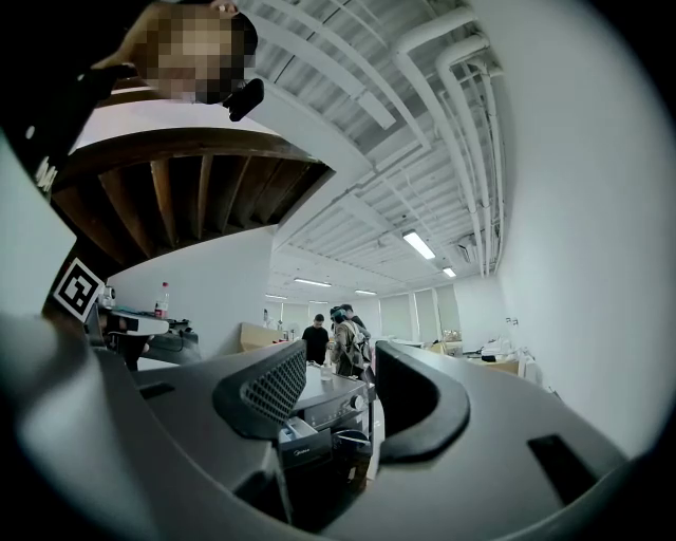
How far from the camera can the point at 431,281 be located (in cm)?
451.1

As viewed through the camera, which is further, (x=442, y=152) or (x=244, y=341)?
(x=244, y=341)

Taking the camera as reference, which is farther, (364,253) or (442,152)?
(364,253)

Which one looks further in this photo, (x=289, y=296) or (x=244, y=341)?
(x=289, y=296)

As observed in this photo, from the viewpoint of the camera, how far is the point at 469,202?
1301mm

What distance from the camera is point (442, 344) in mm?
3944

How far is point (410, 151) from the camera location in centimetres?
94.9

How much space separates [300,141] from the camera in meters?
0.93

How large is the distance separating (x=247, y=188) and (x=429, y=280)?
499.3 cm

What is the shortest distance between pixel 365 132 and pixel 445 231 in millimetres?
2219

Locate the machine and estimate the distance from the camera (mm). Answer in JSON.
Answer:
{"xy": [332, 397], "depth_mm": 546}

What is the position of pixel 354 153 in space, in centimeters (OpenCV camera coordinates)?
(11.8, -85.6, 104.7)

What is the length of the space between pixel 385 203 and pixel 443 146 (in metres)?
0.95

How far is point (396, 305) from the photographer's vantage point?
5.11 m

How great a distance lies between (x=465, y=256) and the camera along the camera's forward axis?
2944 millimetres

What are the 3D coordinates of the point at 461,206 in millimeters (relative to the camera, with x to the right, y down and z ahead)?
(1733, -858, 1844)

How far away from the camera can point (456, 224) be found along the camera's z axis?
224.3 cm

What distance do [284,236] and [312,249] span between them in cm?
103.5

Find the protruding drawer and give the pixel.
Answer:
(294, 435)
